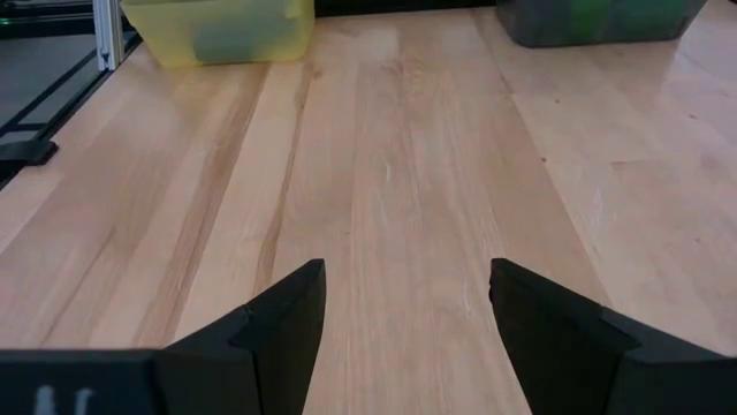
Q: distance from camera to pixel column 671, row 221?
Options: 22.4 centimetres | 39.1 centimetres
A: 22.4 centimetres
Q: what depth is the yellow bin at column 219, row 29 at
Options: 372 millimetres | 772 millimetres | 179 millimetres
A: 372 millimetres
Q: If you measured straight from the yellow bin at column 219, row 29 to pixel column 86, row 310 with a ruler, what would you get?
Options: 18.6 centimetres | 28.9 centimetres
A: 28.9 centimetres
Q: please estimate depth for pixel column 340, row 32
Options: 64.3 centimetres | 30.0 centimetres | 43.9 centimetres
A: 43.9 centimetres
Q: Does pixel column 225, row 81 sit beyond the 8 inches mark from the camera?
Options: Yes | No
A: Yes
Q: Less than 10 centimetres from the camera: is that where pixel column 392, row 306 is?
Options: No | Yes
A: No
